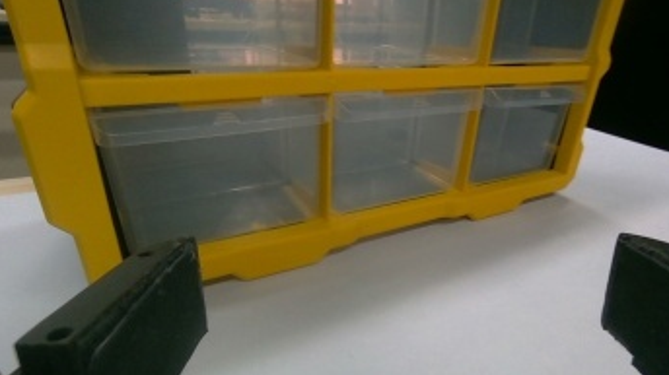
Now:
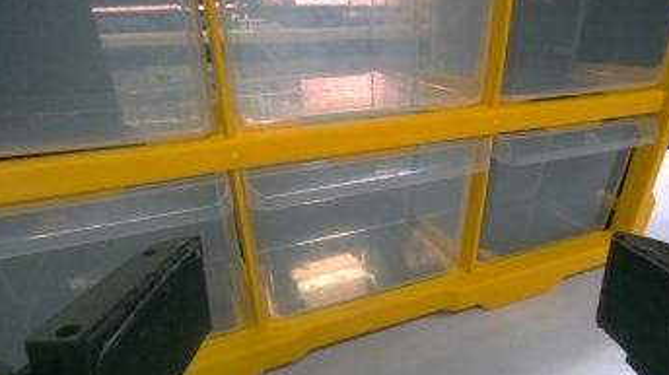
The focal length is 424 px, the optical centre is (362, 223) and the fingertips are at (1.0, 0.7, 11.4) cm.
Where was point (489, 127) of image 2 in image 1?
[482, 80]
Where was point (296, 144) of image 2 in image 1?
[368, 79]
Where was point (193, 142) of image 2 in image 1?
[307, 71]
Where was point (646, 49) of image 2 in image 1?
[576, 36]
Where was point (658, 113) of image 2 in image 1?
[585, 82]
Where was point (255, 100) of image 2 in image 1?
[343, 47]
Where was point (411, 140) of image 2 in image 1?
[435, 85]
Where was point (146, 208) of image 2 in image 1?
[277, 113]
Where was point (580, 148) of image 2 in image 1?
[539, 100]
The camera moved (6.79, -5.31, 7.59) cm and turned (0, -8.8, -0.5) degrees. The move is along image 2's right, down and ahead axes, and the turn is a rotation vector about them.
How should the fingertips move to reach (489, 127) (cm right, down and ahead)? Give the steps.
Same point in image 1: (482, 80)
Lens distortion: small
Without the rotation = (482, 80) rotated by (0, 8.8, 0.5) degrees = (558, 73)
Parallax in x = 558 - 489 = 69 px
Pixels from centre = 558 - 362 = 196 px
Depth = (focal length * move right - pixels from centre * move ahead) / parallax = (424 * 6.79 - 196 * 7.59) / 69 = (2878.96 - 1487.64) / 69 = 1391.32 / 69 = 20.2 cm
Right of the camera = (x - centre x) * depth / focal length = (489 - 362) * 20.2 / 424 = 6.1 cm
Down from the camera = (y - centre y) * depth / focal length = (127 - 223) * 20.2 / 424 = -4.6 cm
From the fingertips = (right, down, depth) - fingertips = (6.1, -4.6, 20.2) - (1.0, 0.7, 11.4) = (5.1, -5.3, 8.8) cm
Between the fingers? no
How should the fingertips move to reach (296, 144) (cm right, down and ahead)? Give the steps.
Same point in image 1: (368, 79)
Lens distortion: small
Without the rotation = (368, 79) rotated by (0, 8.8, 0.5) degrees = (435, 77)
Parallax in x = 435 - 296 = 139 px
Pixels from centre = 435 - 362 = 73 px
Depth = (focal length * move right - pixels from centre * move ahead) / parallax = (424 * 6.79 - 73 * 7.59) / 139 = (2878.96 - 554.07) / 139 = 2324.89 / 139 = 16.7 cm
Right of the camera = (x - centre x) * depth / focal length = (296 - 362) * 16.7 / 424 = -2.6 cm
Down from the camera = (y - centre y) * depth / focal length = (144 - 223) * 16.7 / 424 = -3.1 cm
From the fingertips = (right, down, depth) - fingertips = (-2.6, -3.1, 16.7) - (1.0, 0.7, 11.4) = (-3.6, -3.8, 5.3) cm
Between the fingers? no
